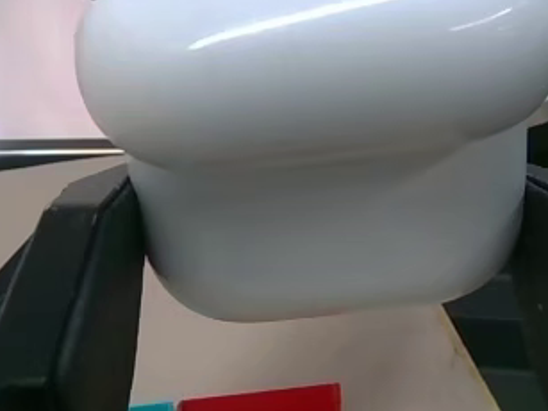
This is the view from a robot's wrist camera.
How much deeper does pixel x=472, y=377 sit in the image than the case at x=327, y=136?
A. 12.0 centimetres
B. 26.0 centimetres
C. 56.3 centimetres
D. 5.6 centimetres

B

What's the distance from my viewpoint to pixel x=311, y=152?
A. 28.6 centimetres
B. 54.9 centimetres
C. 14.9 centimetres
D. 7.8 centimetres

D

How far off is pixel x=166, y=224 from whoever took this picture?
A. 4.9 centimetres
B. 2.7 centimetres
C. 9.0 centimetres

C

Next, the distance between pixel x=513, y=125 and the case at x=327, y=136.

2.2 centimetres

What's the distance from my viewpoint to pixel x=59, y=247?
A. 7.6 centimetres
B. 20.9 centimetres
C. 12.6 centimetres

A

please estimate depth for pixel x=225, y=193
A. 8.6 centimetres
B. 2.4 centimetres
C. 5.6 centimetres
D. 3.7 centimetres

A

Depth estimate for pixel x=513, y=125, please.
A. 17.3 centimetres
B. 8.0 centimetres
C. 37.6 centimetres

B

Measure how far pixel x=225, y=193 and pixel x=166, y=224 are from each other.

0.9 centimetres

